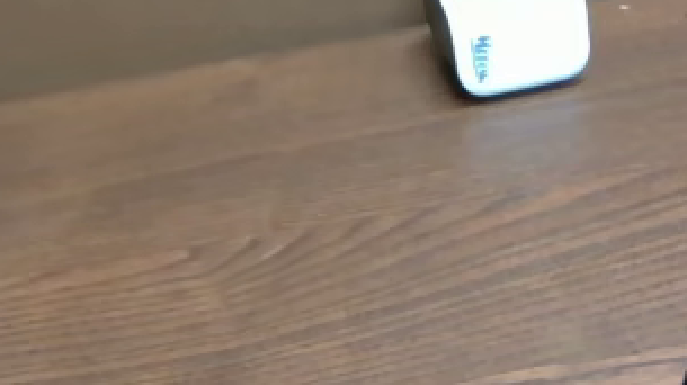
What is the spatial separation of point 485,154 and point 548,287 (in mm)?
117

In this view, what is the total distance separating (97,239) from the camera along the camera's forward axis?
0.430 m

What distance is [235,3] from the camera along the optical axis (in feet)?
1.994

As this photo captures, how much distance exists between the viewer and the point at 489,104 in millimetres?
484

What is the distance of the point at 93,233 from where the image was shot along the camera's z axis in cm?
43.7

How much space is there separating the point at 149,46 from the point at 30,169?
16.9 centimetres

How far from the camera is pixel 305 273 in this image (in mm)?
376

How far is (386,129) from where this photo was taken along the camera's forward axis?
478 mm

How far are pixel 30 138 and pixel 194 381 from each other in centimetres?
31.2

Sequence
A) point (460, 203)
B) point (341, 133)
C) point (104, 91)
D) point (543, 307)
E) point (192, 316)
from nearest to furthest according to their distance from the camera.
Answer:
1. point (543, 307)
2. point (192, 316)
3. point (460, 203)
4. point (341, 133)
5. point (104, 91)

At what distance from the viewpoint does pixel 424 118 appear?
48.4 centimetres

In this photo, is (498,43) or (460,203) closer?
(460,203)

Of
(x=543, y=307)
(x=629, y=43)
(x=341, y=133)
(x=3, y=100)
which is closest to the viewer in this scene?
(x=543, y=307)

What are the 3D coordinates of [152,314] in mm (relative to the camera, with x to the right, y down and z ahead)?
(-97, 61, 370)

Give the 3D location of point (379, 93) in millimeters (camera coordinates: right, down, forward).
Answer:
(25, -71, 521)

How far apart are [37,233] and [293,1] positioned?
0.288m

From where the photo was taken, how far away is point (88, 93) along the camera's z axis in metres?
0.605

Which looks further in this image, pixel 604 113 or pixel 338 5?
pixel 338 5

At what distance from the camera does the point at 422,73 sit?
0.537 meters

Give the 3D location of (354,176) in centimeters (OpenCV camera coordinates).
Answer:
(0.6, -1.0, 44.0)

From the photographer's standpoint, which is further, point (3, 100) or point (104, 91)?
point (3, 100)

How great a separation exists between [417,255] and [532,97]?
0.546ft

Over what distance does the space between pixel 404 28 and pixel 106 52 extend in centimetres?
26.1
